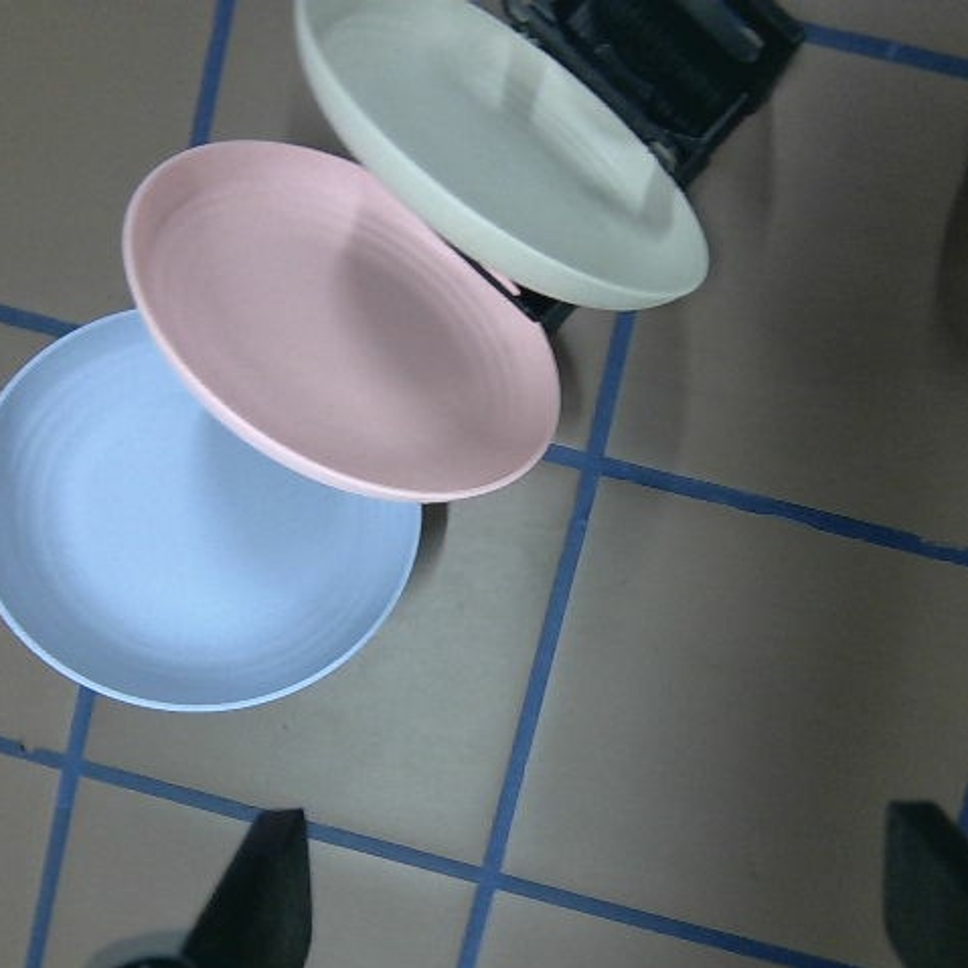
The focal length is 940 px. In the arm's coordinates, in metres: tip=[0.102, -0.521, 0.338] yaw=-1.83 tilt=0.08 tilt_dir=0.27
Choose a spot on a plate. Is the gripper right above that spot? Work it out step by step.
Plate: at (169, 566)
Where the gripper would land: (573, 569)
Gap right in the image ≈ -0.198 m
Gap up in the image ≈ 0.012 m
Image right, in the arm's axes = (cos(yaw), sin(yaw)) = (cos(-1.83), sin(-1.83)) = (-0.256, -0.967)
Image up, in the arm's axes = (-sin(yaw), cos(yaw)) = (0.967, -0.256)
Move = gap right × image right + gap up × image up = -0.198 × (-0.256, -0.967) + 0.012 × (0.967, -0.256) = (0.062, 0.188) m
Goal = tip + move = (0.102, -0.521) + (0.062, 0.188) = (0.164, -0.333) m
Distance to move = √(0.062² + 0.188²) = 0.198 m
Lined up (within 0.02 m)? 0.198 ≥ 0.02, so no
